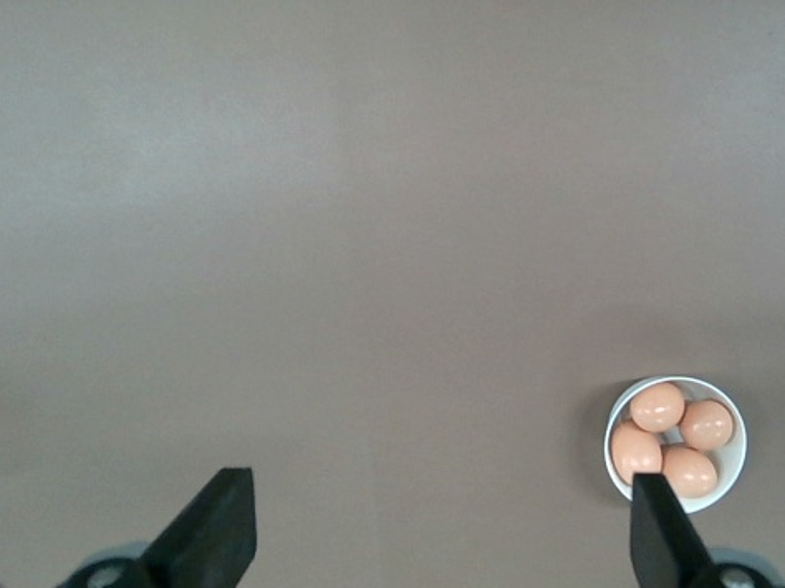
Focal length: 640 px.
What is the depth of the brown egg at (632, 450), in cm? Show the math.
Actual size ≈ 4.0 cm
Edges: (613, 459), (657, 440)
Size in pixels = sqrt((657 - 613)^2 + (459 - 440)^2) = 48 px
Depth = focal length * actual size / size in pixels = 640 * 4.0 / 48 = 53.3 cm
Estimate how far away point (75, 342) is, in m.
0.566
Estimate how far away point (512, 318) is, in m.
0.565
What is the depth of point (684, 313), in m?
0.564
